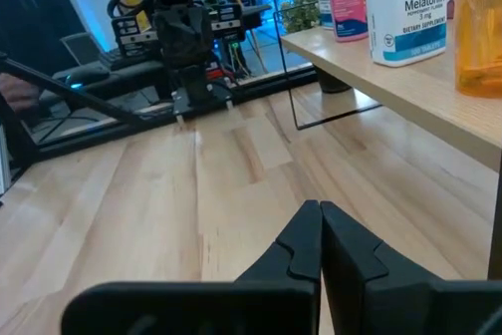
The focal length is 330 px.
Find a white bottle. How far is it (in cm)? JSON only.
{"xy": [405, 0], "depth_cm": 21.1}
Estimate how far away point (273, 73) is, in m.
0.782
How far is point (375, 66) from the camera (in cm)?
25.0
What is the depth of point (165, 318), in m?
0.036
